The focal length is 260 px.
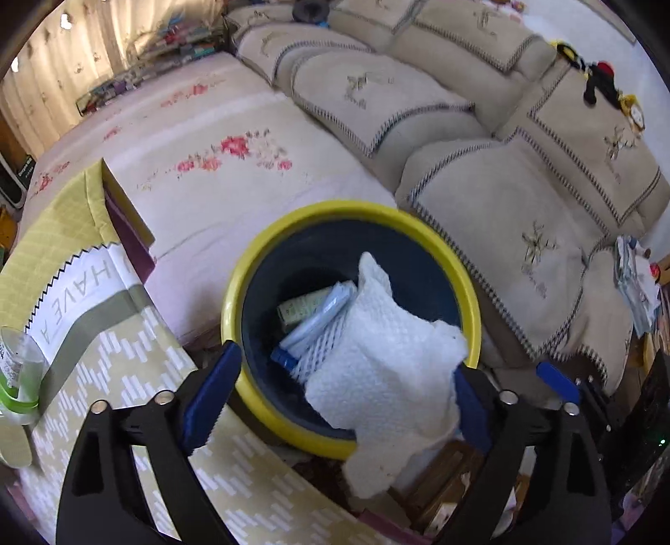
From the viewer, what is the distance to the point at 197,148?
857mm

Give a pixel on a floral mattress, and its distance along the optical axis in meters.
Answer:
(201,159), 0.835 meters

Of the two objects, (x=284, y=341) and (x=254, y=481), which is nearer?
(x=254, y=481)

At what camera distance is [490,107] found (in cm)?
75.2

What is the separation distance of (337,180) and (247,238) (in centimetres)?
37.0

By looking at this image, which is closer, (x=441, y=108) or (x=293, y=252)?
(x=293, y=252)

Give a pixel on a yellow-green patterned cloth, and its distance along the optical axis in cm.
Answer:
(126, 377), 11.4 cm

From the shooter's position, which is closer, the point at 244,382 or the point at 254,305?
the point at 244,382

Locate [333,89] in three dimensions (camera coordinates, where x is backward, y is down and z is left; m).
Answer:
(-0.756, -0.678, -0.001)

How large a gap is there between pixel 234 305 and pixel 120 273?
0.319ft

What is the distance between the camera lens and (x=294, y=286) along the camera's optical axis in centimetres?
30.5

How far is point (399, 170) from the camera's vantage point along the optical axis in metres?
0.736

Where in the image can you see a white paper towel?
(377, 369)

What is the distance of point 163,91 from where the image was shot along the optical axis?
1.037m

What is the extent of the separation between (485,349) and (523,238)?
0.408 metres

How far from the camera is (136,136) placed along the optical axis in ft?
2.838

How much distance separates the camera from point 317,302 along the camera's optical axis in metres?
0.339

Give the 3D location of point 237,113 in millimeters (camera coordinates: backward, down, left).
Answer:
(-967, -756, 447)

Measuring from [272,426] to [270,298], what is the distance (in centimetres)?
13.5

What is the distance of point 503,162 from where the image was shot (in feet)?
2.098

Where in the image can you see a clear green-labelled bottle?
[17,377]
